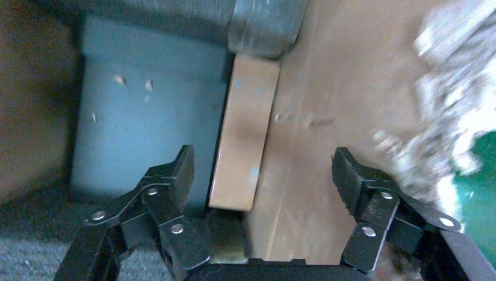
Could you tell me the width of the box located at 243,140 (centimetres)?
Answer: I'd put it at 5.1cm.
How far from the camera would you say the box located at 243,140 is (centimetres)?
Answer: The box located at 243,140 sits about 29.2cm away.
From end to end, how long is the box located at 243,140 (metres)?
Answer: 0.176m or so.
